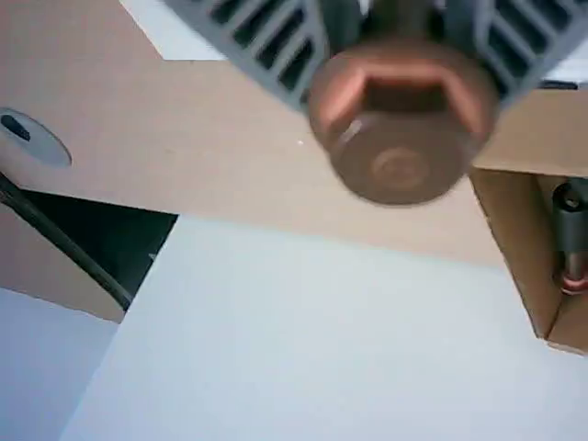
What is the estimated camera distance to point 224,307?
417 mm

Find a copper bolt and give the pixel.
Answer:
(400, 129)
